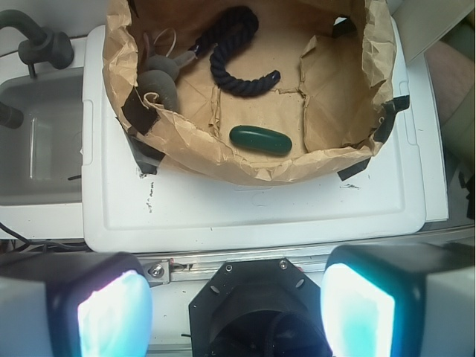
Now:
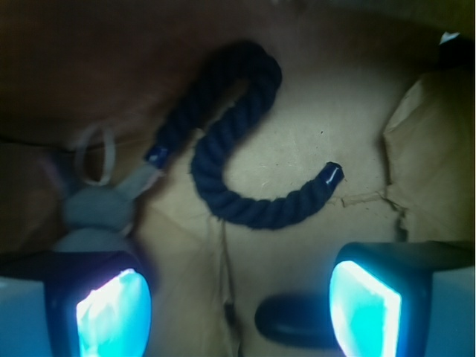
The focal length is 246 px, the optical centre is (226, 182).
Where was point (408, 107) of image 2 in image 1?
[310, 47]
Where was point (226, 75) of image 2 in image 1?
[234, 19]
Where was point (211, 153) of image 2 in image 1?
[222, 51]
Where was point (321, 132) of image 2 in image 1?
[273, 58]
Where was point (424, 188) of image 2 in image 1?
[317, 89]
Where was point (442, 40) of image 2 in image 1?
[335, 23]
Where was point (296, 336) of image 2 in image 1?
[248, 137]
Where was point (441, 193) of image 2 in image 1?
[325, 93]
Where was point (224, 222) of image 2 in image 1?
[220, 90]
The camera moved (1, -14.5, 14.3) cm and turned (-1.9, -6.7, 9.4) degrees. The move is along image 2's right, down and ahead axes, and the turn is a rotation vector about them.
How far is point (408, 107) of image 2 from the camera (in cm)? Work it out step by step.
Same point in image 1: (310, 47)
Lens distortion: too large to triangulate
Depth ~ 11.7 cm
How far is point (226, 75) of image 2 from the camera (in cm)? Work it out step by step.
Same point in image 1: (234, 19)
Lens distortion: too large to triangulate
Depth ~ 12.6 cm
